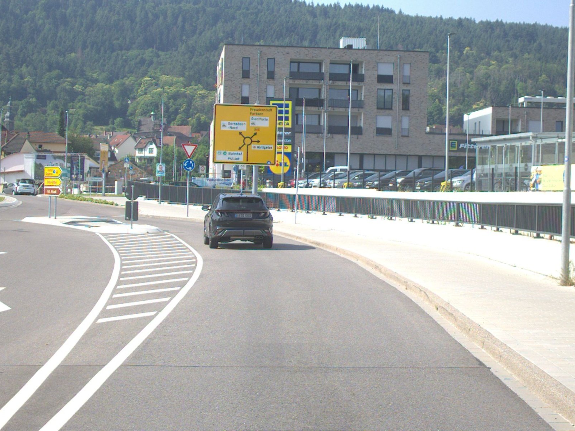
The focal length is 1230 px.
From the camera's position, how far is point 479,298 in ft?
56.5

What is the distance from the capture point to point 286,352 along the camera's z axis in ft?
39.3

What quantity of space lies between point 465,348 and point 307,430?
4766mm

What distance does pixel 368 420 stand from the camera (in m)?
8.51

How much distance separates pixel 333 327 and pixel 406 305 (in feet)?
10.3

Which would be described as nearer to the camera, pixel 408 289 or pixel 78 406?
pixel 78 406

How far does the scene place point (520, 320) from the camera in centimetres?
1431

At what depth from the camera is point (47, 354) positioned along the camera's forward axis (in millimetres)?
11672

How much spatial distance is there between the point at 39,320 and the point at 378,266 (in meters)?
13.4

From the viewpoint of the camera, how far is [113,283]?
2103cm

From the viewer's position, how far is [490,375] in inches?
423

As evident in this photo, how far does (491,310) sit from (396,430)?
749 cm

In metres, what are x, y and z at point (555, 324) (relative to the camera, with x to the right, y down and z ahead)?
(3.03, 1.22, 13.91)

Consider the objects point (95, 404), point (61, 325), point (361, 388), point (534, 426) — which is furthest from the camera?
point (61, 325)

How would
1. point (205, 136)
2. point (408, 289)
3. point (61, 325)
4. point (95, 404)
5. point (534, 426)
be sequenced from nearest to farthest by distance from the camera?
point (534, 426) < point (95, 404) < point (61, 325) < point (408, 289) < point (205, 136)

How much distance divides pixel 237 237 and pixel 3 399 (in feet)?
89.4

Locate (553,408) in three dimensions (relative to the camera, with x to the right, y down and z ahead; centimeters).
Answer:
(195, 141, 904)

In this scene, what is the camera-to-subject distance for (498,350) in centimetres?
1187

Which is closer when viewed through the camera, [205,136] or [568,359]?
[568,359]

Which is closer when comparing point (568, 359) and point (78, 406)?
point (78, 406)

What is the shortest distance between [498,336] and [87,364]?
14.1 ft

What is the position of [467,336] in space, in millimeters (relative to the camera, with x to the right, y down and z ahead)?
(1989, 1331, 13626)

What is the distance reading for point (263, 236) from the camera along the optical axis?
3580cm
